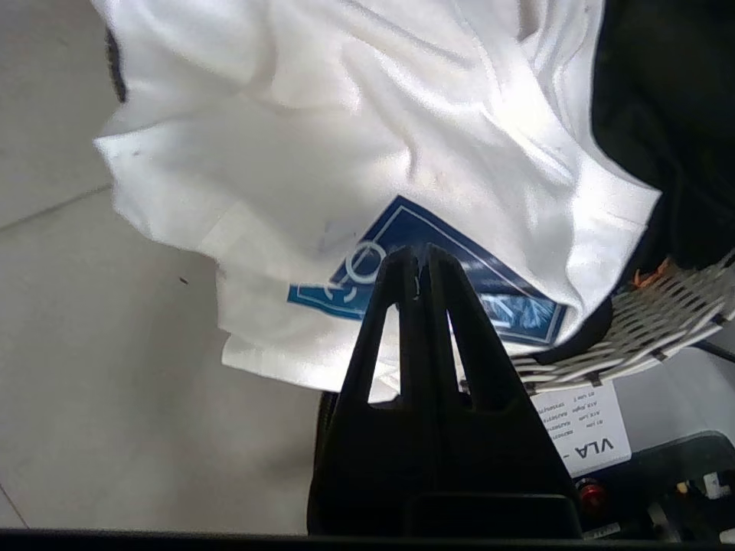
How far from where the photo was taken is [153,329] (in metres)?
0.676

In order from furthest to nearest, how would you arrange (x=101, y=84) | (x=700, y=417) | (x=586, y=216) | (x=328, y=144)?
(x=101, y=84)
(x=700, y=417)
(x=586, y=216)
(x=328, y=144)

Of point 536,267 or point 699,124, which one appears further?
point 699,124

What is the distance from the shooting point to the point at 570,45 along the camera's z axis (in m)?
0.259

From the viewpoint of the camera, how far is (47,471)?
727mm

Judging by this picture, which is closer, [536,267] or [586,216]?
[536,267]

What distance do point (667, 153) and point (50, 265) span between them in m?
0.695

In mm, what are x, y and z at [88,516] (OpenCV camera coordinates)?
(-419, 362, 746)

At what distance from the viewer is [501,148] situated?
0.684 feet

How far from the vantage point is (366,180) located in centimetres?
19.6

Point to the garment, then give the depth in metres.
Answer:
(343,138), 0.198 metres

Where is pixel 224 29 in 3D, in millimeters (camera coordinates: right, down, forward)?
(-55, -93, 192)

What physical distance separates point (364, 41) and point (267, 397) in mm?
591

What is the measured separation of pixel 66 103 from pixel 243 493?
0.580 meters

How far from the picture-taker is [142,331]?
67.7 centimetres

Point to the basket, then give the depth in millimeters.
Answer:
(688, 314), 331 millimeters

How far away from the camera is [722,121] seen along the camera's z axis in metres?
0.306

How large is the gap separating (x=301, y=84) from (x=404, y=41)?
4.3 centimetres

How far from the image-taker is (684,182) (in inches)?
12.81
